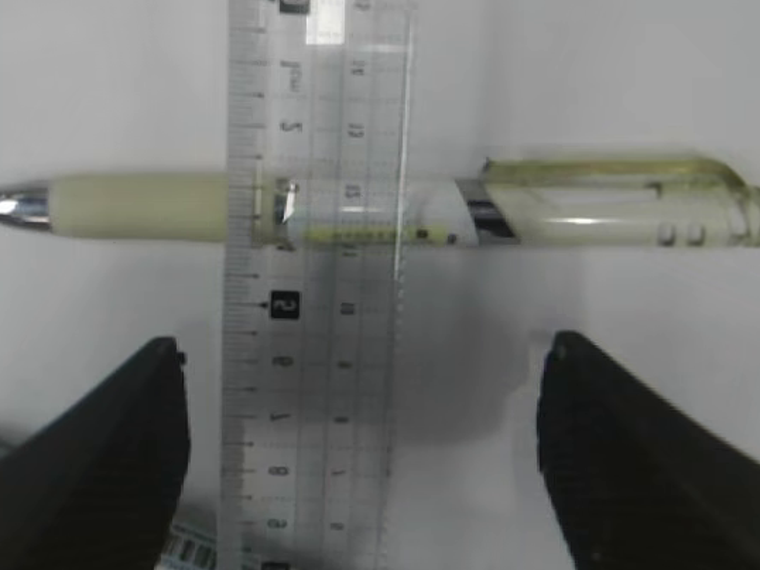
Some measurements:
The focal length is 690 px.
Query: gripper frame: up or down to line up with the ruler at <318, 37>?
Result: up
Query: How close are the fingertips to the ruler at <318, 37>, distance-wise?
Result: 55 millimeters
